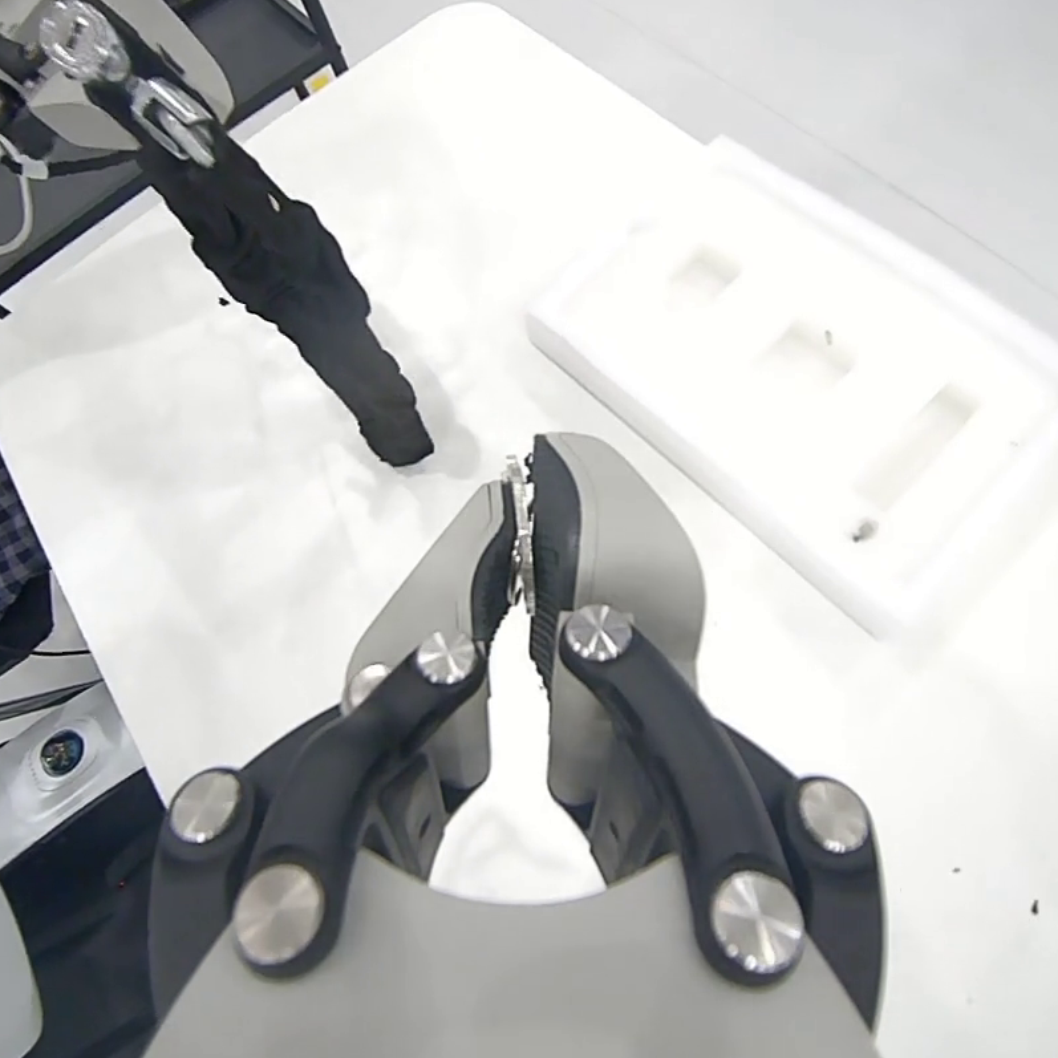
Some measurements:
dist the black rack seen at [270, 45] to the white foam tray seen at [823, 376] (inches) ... 40.3
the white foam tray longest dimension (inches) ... 11.9
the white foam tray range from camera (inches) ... 15.7
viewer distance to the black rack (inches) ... 37.9
